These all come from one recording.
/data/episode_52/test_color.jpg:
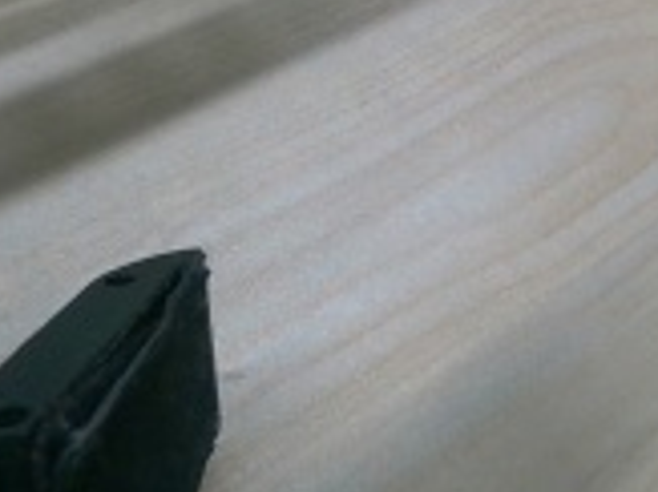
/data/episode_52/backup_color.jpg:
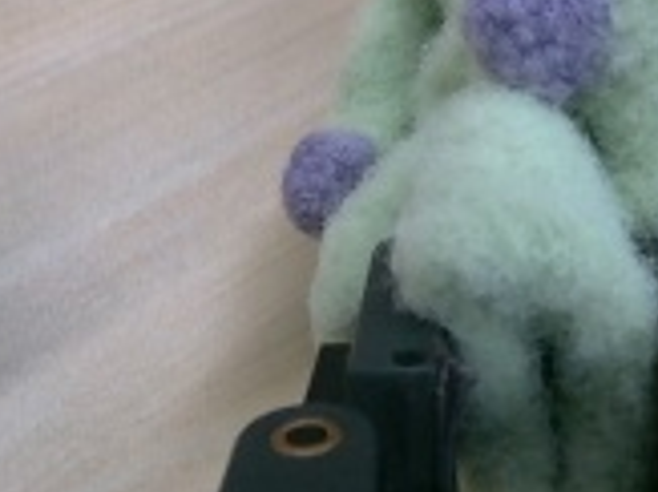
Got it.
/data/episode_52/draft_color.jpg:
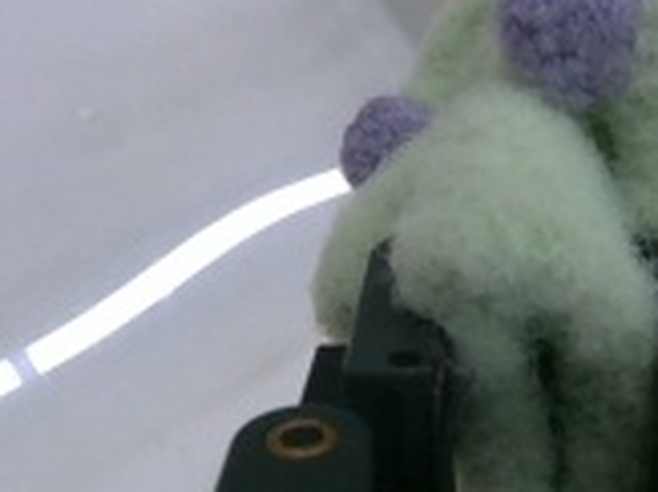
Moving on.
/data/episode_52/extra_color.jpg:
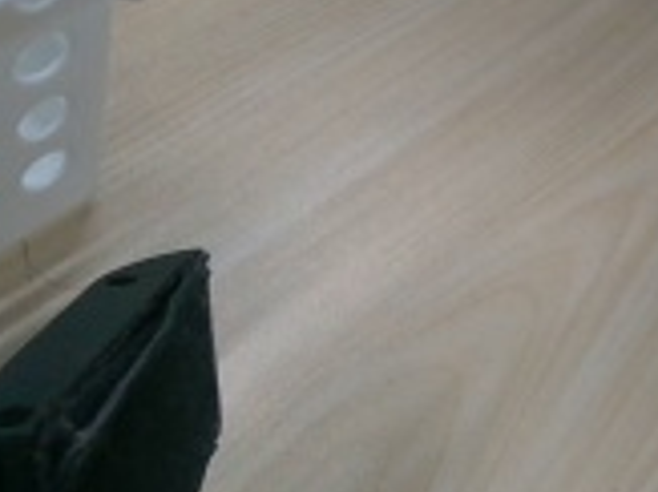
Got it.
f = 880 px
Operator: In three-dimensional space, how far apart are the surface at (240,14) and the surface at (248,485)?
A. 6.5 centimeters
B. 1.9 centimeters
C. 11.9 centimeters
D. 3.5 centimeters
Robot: C
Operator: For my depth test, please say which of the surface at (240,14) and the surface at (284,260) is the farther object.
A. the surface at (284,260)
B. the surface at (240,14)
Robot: B
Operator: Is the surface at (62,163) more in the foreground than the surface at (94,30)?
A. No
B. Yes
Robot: A
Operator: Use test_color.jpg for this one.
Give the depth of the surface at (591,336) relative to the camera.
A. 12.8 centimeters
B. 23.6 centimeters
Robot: A
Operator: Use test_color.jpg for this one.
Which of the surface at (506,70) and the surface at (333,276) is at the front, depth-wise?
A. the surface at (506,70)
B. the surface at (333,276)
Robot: B
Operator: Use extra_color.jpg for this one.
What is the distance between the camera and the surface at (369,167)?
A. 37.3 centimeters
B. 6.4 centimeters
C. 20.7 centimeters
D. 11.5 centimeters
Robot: C
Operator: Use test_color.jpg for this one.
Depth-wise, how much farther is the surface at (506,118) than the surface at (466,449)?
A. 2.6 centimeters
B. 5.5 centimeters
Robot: A
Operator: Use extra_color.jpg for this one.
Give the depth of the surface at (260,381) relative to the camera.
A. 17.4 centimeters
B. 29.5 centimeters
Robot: A
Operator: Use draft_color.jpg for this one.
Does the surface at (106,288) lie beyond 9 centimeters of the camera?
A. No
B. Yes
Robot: B
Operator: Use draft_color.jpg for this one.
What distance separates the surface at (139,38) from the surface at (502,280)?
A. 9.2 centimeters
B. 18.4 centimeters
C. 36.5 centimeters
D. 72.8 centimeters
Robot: B
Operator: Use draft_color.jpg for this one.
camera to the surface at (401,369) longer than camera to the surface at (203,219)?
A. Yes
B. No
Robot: B
